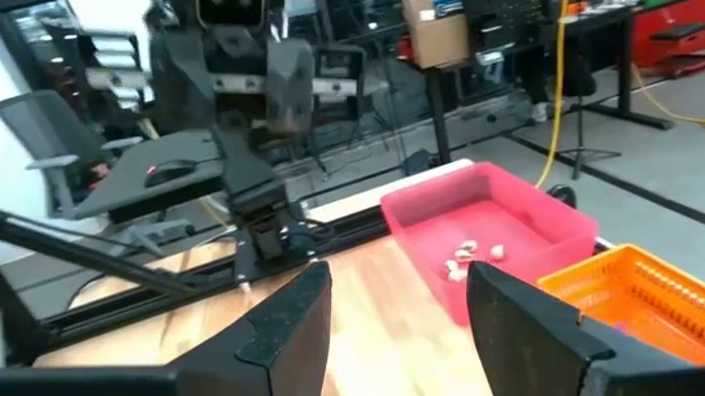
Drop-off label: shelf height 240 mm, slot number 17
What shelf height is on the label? 240 mm
Give me the depth of the surface at (529, 153). The camera is 2.78m from the surface at (529, 153).
Is the separation between the pink plastic bin near (500, 226) and the camera under 1.3m? Yes
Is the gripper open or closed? It's open.
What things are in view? A wooden tabletop, a pink bin with small pale pieces in it, an orange basket, an office chair, a cardboard box, cables and black robot equipment are in view.
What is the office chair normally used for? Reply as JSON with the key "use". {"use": "sitting on"}
